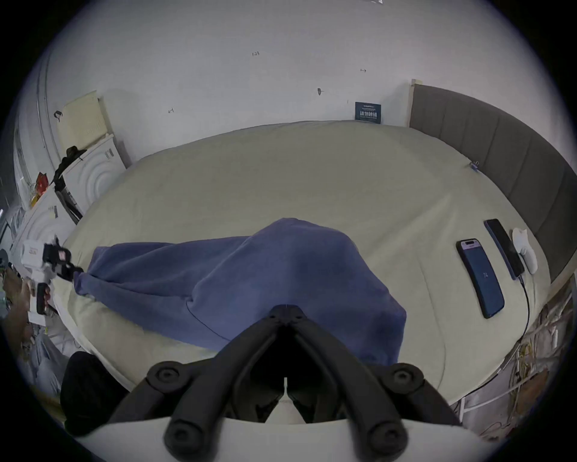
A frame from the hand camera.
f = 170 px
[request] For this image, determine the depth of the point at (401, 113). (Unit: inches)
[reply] About 31.1 inches.
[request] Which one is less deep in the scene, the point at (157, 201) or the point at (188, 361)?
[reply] The point at (188, 361).
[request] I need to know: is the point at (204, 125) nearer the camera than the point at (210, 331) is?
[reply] No.
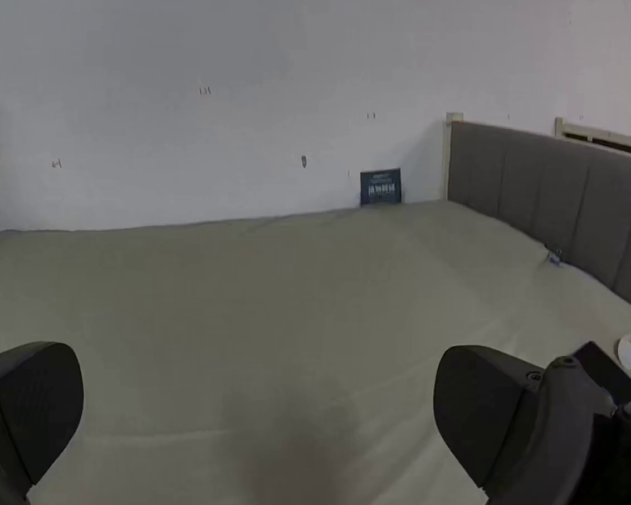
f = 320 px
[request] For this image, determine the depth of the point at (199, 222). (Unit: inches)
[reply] About 42.5 inches.
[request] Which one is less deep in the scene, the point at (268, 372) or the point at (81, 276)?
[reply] The point at (268, 372).
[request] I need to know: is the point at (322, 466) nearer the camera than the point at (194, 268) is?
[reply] Yes.
